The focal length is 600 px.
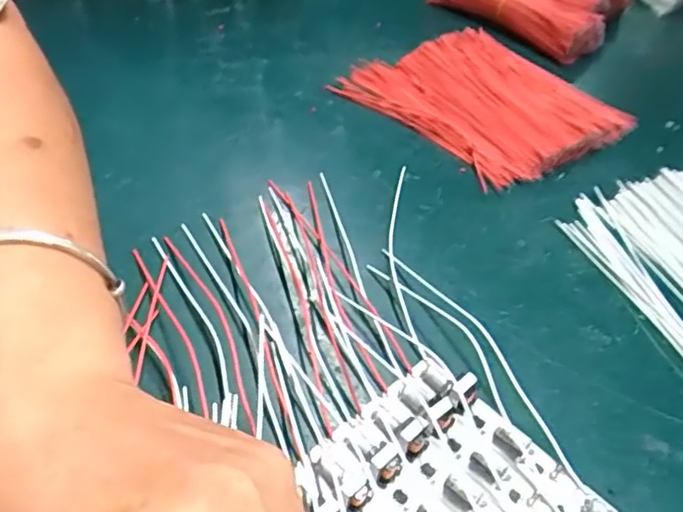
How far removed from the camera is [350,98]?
41.8cm

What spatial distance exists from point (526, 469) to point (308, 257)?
0.13 metres

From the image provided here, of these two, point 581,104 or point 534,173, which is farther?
point 581,104

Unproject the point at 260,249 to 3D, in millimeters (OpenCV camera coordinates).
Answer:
(-40, -3, 298)

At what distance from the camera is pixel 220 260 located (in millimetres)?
290

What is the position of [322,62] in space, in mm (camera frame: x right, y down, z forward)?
(-14, -147, 456)

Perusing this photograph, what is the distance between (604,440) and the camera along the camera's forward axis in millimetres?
240

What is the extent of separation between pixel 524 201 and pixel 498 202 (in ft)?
0.05

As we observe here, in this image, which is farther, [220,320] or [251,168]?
[251,168]

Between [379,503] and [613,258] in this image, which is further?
[613,258]

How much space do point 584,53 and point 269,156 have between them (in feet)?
1.05

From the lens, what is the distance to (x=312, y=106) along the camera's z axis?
1.315 feet

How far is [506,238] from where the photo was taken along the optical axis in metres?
0.32

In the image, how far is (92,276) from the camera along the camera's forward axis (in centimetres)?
20.0

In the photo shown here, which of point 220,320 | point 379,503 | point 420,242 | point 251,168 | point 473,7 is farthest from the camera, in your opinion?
point 473,7

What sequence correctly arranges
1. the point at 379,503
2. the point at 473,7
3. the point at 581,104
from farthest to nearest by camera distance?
the point at 473,7 → the point at 581,104 → the point at 379,503

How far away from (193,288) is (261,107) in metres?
0.17

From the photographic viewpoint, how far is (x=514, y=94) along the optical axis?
0.42 m

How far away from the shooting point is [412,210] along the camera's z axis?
0.34m

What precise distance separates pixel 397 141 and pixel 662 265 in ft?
0.55

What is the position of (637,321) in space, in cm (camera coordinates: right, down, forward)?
(14.1, 3.1, 28.7)

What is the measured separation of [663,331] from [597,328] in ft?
0.11

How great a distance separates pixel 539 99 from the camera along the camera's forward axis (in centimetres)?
41.8
